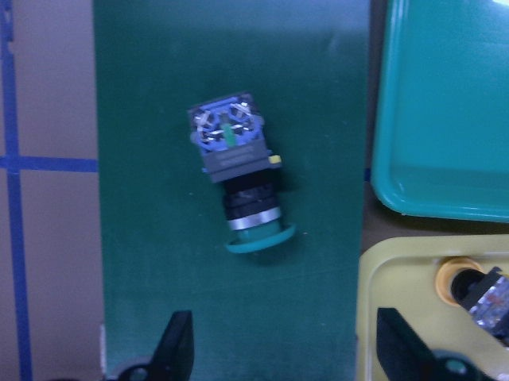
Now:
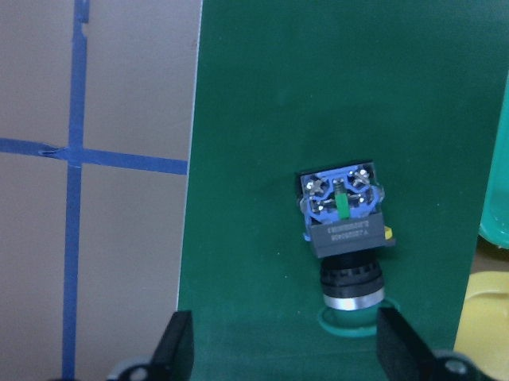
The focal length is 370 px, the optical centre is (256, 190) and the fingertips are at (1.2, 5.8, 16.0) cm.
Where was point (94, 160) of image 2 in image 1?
[30, 166]
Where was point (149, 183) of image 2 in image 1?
[79, 183]
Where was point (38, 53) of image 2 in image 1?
out of view
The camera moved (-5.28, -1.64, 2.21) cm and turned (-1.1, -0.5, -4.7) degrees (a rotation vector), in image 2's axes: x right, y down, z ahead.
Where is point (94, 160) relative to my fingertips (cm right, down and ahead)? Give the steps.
Same point in image 1: (30, 166)
Lens distortion: small
Corrected for the turn = (30, 166) rotated by (1.1, 0.5, 4.7) degrees = (37, 141)
Shift in x = 37 - 94 = -57 px
Pixels from centre = 37 - 256 = -219 px
Depth = (focal length · move right - pixels from centre · move ahead) / shift = (370 · (-5.28) - (-219) · 2.21) / (-57) = (-1953.6 - (-483.99)) / (-57) = -1469.61 / (-57) = 25.8 cm
Right of the camera = (x - centre x) · depth / focal length = (94 - 256) · 25.8 / 370 = -11.3 cm
Down from the camera = (y - centre y) · depth / focal length = (160 - 190) · 25.8 / 370 = -2.1 cm
From the fingertips = (right, down, depth) - fingertips = (-11.3, -2.1, 25.8) - (1.2, 5.8, 16.0) = (-12.5, -7.9, 9.8) cm
If I closed now, would that point be between the fingertips? no
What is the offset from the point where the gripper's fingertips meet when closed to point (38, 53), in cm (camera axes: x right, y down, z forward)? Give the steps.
Same point in image 1: out of view, so can't triangulate
Estimated depth ≈ 24.7 cm
Right of the camera = (x - centre x) · depth / focal length = (38 - 256) · 24.7 / 370 = -14.6 cm
Down from the camera = (y - centre y) · depth / focal length = (53 - 190) · 24.7 / 370 = -9.1 cm
From the fingertips = (right, down, depth) - fingertips = (-14.6, -9.1, 24.7) - (1.2, 5.8, 16.0) = (-15.8, -14.9, 8.7) cm
If I closed now, would that point be between the fingertips? no
